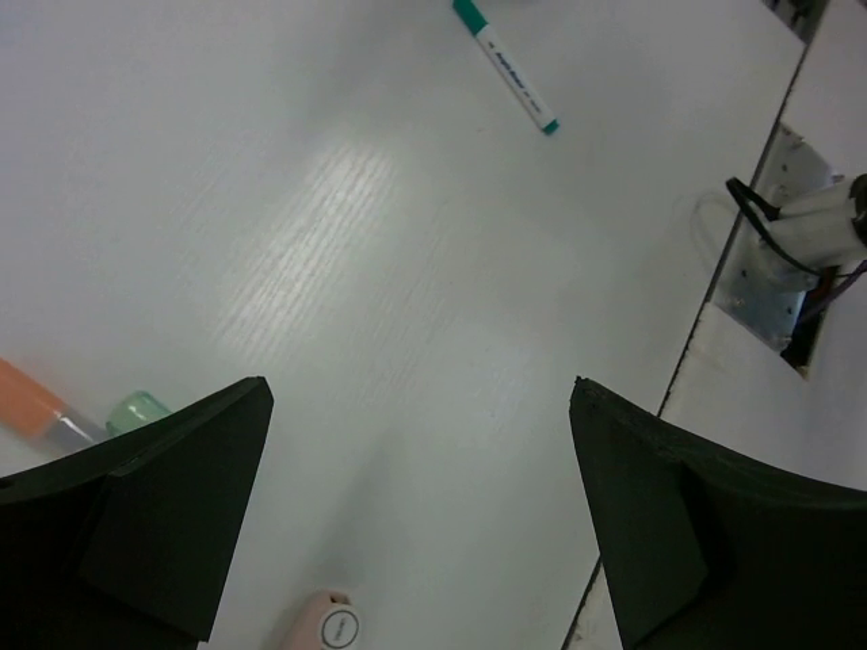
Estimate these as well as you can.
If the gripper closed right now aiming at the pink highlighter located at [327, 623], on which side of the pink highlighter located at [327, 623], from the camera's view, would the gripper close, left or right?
Right
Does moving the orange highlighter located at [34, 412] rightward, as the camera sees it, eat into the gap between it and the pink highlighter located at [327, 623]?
Yes
